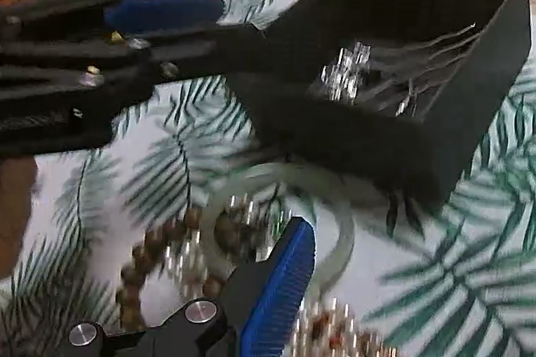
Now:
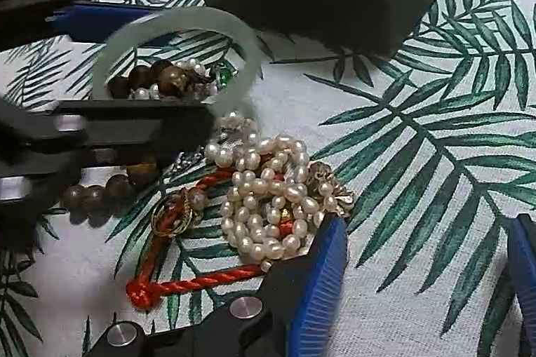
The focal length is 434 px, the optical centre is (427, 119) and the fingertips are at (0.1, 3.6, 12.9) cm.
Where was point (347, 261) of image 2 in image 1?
out of view
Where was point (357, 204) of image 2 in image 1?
out of view
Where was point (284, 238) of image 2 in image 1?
out of view
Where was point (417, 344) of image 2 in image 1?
out of view
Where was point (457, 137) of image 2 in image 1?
[507, 300]
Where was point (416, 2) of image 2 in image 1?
[467, 146]
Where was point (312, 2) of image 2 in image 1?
[363, 154]
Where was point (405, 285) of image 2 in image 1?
out of view
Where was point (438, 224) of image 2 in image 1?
out of view
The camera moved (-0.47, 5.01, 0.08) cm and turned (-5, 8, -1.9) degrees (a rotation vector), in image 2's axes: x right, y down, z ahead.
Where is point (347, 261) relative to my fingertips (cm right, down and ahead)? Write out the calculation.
Same point in image 1: out of view, so can't triangulate
Estimated depth ~ 13.1 cm
Right of the camera ~ -2.5 cm
Down from the camera ~ 4.5 cm
From the fingertips = (right, down, depth) - fingertips = (-2.5, 4.5, 13.1) - (0.1, 3.6, 12.9) = (-2.6, 0.9, 0.2) cm
Is that point where the fingertips would close? maybe
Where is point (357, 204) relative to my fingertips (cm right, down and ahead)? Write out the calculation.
Same point in image 1: out of view, so can't triangulate
Estimated depth ~ 14.6 cm
Right of the camera = (x - centre x) * depth / focal length = (357 - 427) * 14.6 / 434 = -2.4 cm
Down from the camera = (y - centre y) * depth / focal length = (204 - 119) * 14.6 / 434 = 2.9 cm
From the fingertips = (right, down, depth) - fingertips = (-2.4, 2.9, 14.6) - (0.1, 3.6, 12.9) = (-2.5, -0.7, 1.7) cm
Is that point where the fingertips would close? no
